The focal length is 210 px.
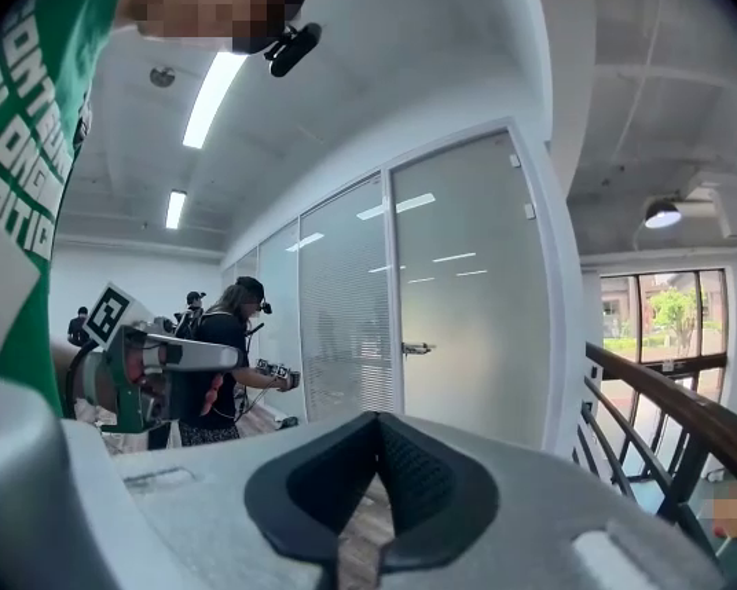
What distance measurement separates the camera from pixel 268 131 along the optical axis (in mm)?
2238

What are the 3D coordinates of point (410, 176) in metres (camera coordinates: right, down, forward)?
(0.288, -0.840, 1.346)

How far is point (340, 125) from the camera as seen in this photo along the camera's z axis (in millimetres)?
1875

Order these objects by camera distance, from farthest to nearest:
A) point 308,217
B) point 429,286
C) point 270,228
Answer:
point 270,228 > point 308,217 > point 429,286

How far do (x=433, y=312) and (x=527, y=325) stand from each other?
0.514 metres

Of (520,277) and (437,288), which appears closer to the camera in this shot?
(520,277)

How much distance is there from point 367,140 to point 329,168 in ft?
1.619

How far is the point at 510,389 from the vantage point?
86.4 centimetres

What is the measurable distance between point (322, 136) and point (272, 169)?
4.103 feet

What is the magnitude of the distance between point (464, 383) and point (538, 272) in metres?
0.702

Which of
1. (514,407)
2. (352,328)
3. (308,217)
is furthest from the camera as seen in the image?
(308,217)

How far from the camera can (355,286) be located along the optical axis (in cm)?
158.0

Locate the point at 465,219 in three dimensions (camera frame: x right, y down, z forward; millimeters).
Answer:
(554, -443, 1094)

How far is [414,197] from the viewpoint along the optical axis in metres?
1.316

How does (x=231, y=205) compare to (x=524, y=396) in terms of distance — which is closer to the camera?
(x=524, y=396)

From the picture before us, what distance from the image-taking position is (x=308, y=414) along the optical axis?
6.226 feet

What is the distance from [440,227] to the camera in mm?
1188

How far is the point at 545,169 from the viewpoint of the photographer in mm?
779

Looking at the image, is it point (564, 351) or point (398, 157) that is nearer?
point (564, 351)

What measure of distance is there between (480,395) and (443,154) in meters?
1.505

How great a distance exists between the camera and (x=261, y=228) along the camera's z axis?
2.831 metres

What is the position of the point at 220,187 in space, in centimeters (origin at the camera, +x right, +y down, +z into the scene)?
(-265.2, -193.9, 309.9)

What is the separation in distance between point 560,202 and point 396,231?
980mm
